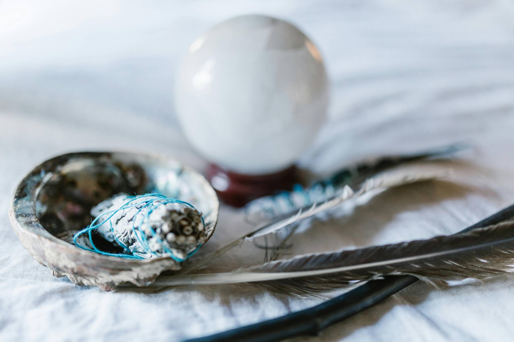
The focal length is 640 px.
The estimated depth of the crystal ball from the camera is 16.7 inches.
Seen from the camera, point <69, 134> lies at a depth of 20.7 inches.
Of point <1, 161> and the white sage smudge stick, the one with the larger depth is point <1, 161>.
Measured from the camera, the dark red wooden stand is 19.4 inches away.
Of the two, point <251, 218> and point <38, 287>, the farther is point <251, 218>.
